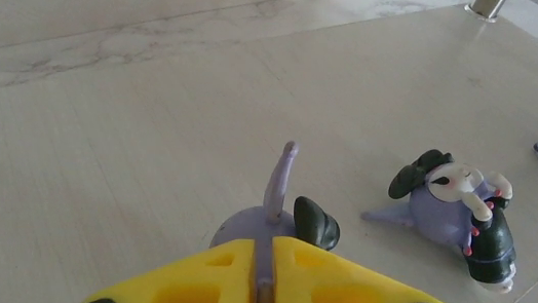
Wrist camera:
the dark purple-and-white figurine located at (x=454, y=206) forward separation from the gripper tips along the gripper's axis (cm): 6
sideways alignment to the dark purple-and-white figurine located at (x=454, y=206) (cm): right by 7
depth reading for the purple figurine located at (x=265, y=222) (cm): 11
